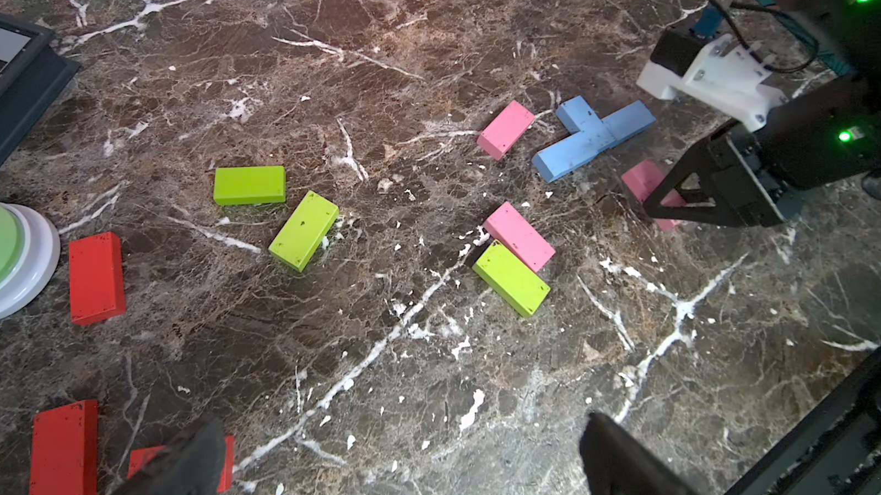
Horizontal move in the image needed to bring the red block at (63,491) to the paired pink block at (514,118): right.
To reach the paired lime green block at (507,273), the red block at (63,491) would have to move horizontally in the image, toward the right.
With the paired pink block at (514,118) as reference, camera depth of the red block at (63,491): closer.
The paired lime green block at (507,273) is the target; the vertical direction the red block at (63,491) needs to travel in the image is up.
